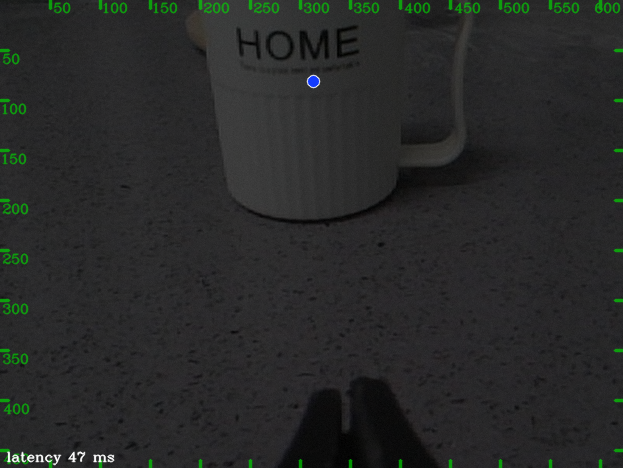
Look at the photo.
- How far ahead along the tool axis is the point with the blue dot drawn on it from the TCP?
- 0.179 m
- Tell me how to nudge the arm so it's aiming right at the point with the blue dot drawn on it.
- 0.011 m left and 0.026 m up
